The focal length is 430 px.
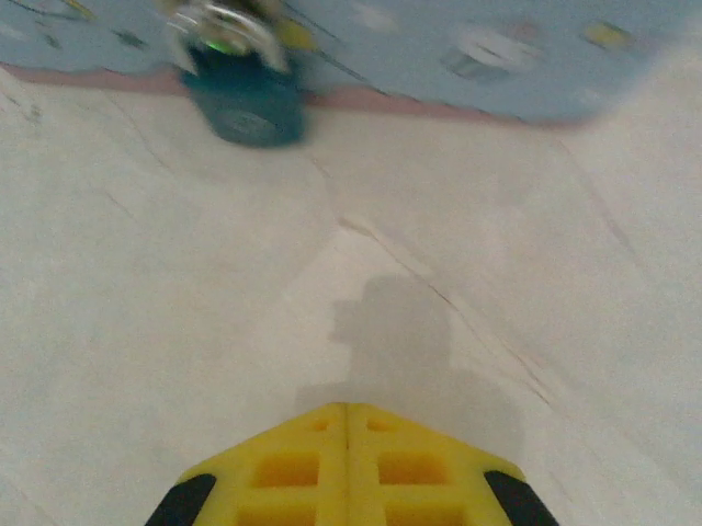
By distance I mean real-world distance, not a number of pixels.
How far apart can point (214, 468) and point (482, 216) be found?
0.079 m

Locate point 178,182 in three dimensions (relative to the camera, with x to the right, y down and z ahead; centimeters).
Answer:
(-4.5, -2.2, 11.5)

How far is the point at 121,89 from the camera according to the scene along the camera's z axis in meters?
0.120

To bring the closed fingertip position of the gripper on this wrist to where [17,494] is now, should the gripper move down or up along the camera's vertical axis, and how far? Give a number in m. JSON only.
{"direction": "down", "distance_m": 0.023}

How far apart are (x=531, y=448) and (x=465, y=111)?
0.272ft

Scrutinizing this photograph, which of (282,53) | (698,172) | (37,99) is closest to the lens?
(282,53)

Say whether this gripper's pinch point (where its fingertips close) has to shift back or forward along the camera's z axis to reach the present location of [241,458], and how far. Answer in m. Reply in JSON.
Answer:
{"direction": "back", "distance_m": 0.025}

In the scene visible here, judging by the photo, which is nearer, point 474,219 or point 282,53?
point 282,53

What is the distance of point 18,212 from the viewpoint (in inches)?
4.67

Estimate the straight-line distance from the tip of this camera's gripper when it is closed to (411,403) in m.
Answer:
0.017

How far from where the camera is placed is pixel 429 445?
71 mm

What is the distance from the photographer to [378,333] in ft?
0.342

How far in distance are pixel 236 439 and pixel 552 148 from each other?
0.346ft

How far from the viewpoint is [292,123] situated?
10.1 centimetres

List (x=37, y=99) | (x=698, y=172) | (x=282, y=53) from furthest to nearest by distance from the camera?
(x=37, y=99)
(x=698, y=172)
(x=282, y=53)

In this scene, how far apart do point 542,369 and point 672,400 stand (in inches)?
1.13

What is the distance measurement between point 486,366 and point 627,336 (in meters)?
0.033

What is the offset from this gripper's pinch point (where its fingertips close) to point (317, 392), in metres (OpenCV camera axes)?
(-0.007, -0.004, 0.011)

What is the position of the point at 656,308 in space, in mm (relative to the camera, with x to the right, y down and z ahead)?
(72, 10, 99)

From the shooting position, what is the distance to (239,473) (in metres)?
0.063

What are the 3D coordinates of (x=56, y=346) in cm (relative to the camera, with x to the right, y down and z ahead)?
(-7.6, 2.2, 11.2)

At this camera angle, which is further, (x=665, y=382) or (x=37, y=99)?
(x=37, y=99)

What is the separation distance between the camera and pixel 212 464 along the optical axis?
0.066 metres

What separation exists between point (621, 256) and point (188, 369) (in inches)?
4.28

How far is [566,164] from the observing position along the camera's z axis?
0.105 m

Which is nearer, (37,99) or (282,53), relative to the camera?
(282,53)

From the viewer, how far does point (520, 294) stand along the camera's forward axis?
102 mm
